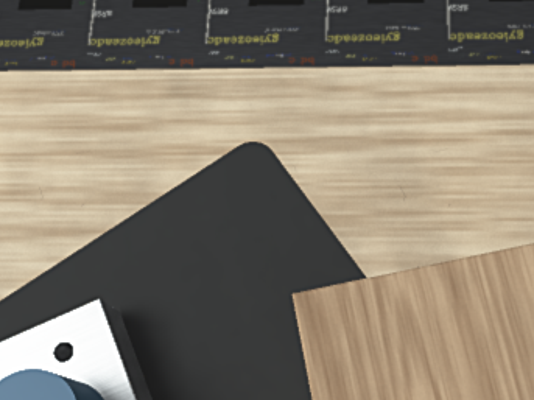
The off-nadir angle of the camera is 23°.
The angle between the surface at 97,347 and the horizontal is 0°.
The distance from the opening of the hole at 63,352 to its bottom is 1.4 cm.
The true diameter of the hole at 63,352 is 1.1 cm.
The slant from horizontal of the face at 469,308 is 0°.
